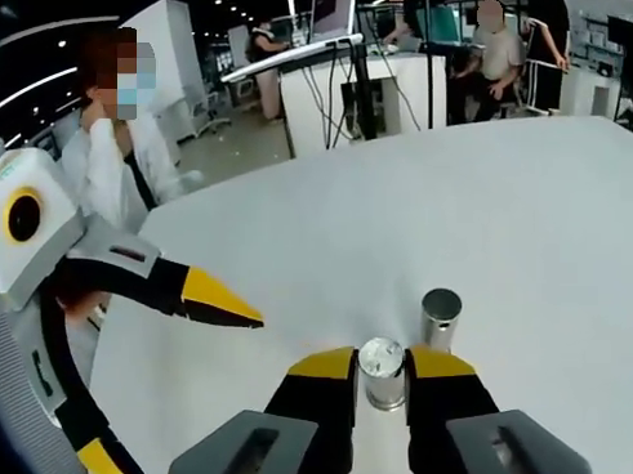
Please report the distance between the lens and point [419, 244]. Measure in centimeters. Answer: 23.6
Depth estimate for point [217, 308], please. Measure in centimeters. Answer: 13.5
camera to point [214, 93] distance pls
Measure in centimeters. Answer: 390.6
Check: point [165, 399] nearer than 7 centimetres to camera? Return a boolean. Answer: false
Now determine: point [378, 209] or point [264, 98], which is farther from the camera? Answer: point [264, 98]
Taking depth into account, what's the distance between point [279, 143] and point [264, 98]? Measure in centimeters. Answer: 100.3
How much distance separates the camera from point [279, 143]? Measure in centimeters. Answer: 278.6
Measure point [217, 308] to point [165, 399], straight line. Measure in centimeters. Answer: 12.5
